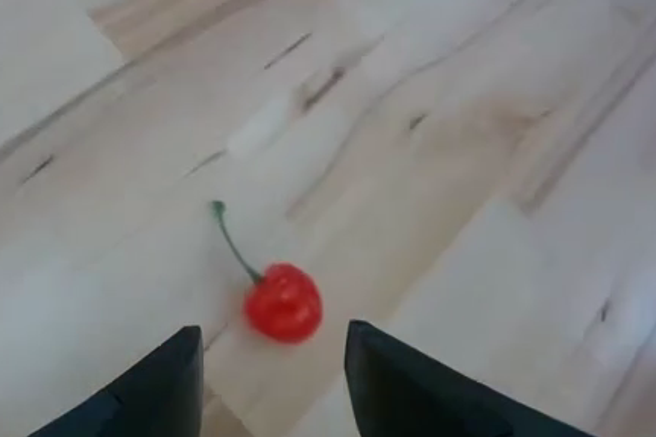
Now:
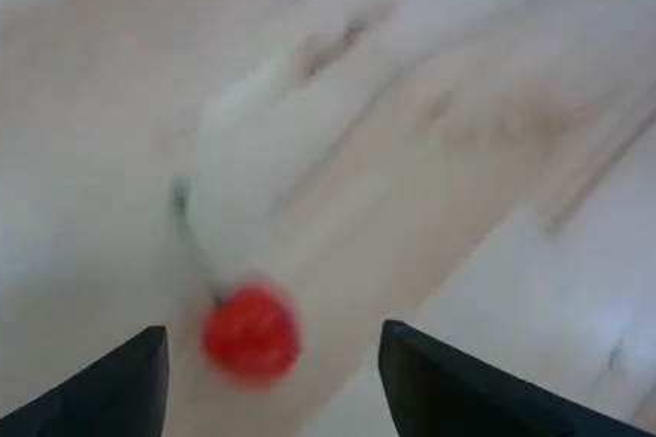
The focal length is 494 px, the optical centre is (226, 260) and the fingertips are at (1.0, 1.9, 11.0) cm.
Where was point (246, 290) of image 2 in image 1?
[274, 266]
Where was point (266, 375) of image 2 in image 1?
[292, 332]
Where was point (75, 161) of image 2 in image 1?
[137, 191]
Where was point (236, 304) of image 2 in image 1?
[264, 279]
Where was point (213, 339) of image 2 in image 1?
[250, 306]
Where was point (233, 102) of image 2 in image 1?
[248, 135]
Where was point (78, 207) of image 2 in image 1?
[141, 223]
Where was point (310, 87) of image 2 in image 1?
[308, 116]
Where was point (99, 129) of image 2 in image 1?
[152, 166]
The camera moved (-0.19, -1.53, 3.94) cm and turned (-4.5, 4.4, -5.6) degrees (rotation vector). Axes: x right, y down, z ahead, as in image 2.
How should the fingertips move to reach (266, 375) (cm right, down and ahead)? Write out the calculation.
Match in image 1: (292, 332)
Lens distortion: small
Corrected for the turn = (292, 332) rotated by (4.5, -4.4, 5.6) degrees = (248, 297)
Disparity in y = 297 - 375 = -78 px
Pixels from centre = 297 - 260 = 37 px
Depth = (focal length * move down - pixels from centre * move ahead) / disparity = (494 * (-1.53) - 37 * 3.94) / (-78) = (-755.82 - 145.78) / (-78) = -901.6 / (-78) = 11.6 cm
Right of the camera = (x - centre x) * depth / focal length = (266 - 226) * 11.6 / 494 = 0.9 cm
Down from the camera = (y - centre y) * depth / focal length = (375 - 260) * 11.6 / 494 = 2.7 cm
From the fingertips = (right, down, depth) - fingertips = (0.9, 2.7, 11.6) - (1.0, 1.9, 11.0) = (-0.1, 0.8, 0.6) cm
If I closed now, would that point be between the fingertips? yes
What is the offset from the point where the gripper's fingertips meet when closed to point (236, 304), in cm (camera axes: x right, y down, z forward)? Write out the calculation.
Match in image 1: (264, 279)
Lens distortion: small
Corrected for the turn = (264, 279) rotated by (4.5, -4.4, 5.6) degrees = (226, 242)
Disparity in y = 242 - 304 = -62 px
Pixels from centre = 242 - 260 = -18 px
Depth = (focal length * move down - pixels from centre * move ahead) / disparity = (494 * (-1.53) - (-18) * 3.94) / (-62) = (-755.82 - (-70.92)) / (-62) = -684.9 / (-62) = 11.0 cm
Right of the camera = (x - centre x) * depth / focal length = (236 - 226) * 11.0 / 494 = 0.2 cm
Down from the camera = (y - centre y) * depth / focal length = (304 - 260) * 11.0 / 494 = 1.0 cm
From the fingertips = (right, down, depth) - fingertips = (0.2, 1.0, 11.0) - (1.0, 1.9, 11.0) = (-0.8, -0.9, 0.0) cm
If I closed now, would that point be between the fingertips? yes
